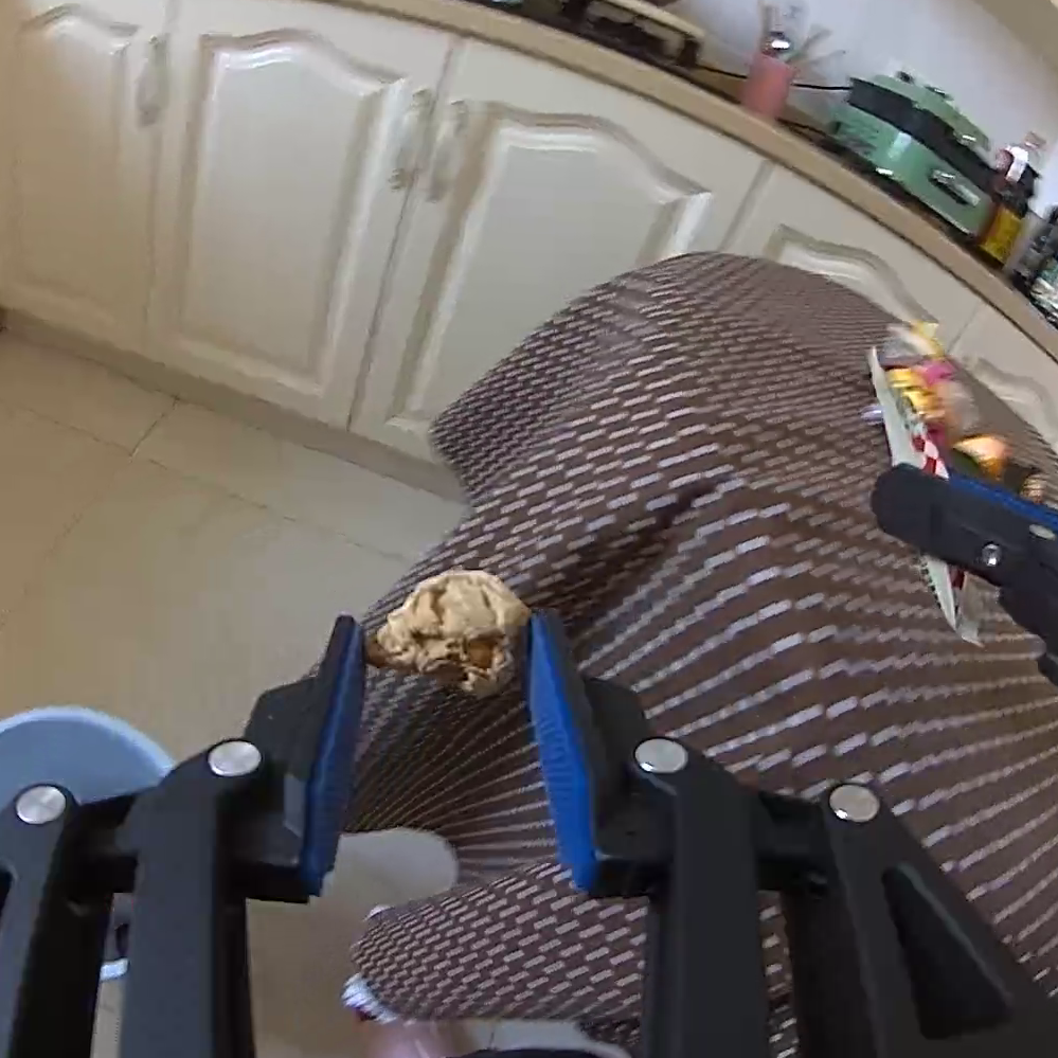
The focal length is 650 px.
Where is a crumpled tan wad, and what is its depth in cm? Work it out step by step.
Location: (449, 632)
Opposite edges: (435, 680), (467, 570)
Apparent size = √((467 - 435)² + (680 - 570)²) = 115 px
Real size ≈ 2.3 cm
Distance from the camera = focal length · real size / apparent size = 650 · 2.3 / 115 = 13.0 cm
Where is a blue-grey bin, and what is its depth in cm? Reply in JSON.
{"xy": [46, 768], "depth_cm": 50.8}
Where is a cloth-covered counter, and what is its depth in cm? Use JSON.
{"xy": [807, 610], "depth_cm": 17.2}
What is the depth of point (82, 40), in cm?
71.5
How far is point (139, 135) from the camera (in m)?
0.811
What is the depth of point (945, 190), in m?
0.691
